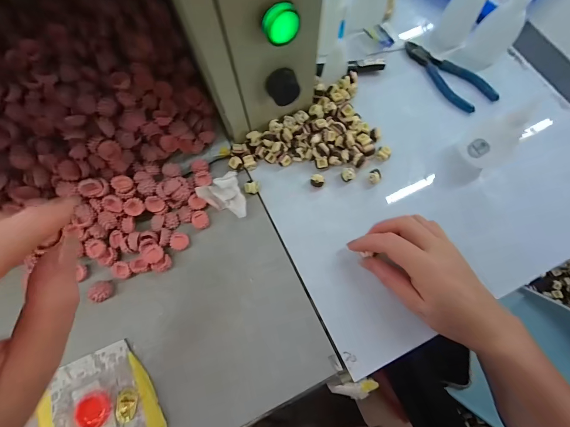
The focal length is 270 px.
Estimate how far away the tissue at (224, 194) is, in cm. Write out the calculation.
Edges: (219, 177), (240, 218)
Physical size ≈ 5.2 cm
Apparent size = √((240 − 219)² + (218 − 177)²) = 46 px
Distance from the camera = focal length × physical size ÷ apparent size = 270 × 5.2 ÷ 46 = 30.5 cm
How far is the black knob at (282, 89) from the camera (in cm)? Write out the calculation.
Edges: (282, 67), (282, 106)
Physical size ≈ 3.8 cm
Apparent size = 106 − 67 = 39 px
Distance from the camera = focal length × physical size ÷ apparent size = 270 × 3.8 ÷ 39 = 26.3 cm
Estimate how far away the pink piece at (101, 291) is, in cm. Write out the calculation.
Edges: (88, 291), (115, 291)
Physical size ≈ 2.8 cm
Apparent size = 115 − 88 = 27 px
Distance from the camera = focal length × physical size ÷ apparent size = 270 × 2.8 ÷ 27 = 28.0 cm
